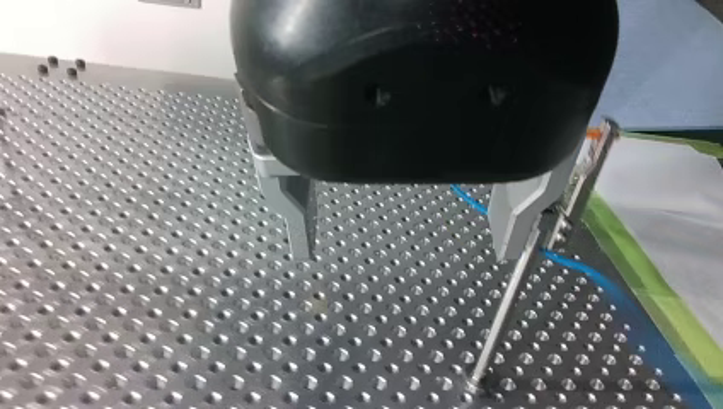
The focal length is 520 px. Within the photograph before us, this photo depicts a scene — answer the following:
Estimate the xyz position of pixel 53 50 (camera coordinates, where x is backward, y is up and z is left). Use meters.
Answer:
(-1.031, 0.339, 0.623)

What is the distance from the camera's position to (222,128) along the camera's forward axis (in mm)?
530

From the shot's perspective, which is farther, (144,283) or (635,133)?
(635,133)

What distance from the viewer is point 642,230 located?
1.659ft

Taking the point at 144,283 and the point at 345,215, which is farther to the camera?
the point at 345,215

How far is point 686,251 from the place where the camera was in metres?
0.49

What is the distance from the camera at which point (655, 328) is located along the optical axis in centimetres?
38.0

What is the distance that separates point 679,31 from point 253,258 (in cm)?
95.3

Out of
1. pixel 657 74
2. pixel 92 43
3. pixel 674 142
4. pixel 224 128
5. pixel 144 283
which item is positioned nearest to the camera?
pixel 144 283

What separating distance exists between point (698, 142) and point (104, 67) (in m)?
0.81

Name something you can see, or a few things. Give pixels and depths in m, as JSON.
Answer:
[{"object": "thin post", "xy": [503, 304], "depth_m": 0.272}, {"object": "clip", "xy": [601, 135], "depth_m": 0.219}]

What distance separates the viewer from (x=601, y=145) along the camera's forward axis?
21.9 cm

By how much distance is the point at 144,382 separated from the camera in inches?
10.79

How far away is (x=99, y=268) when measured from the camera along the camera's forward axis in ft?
1.12

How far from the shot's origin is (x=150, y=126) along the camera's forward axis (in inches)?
20.09

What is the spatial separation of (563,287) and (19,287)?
1.223 feet

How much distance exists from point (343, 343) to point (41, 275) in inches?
7.61

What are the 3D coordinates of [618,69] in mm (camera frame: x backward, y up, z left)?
(-851, 248, -410)
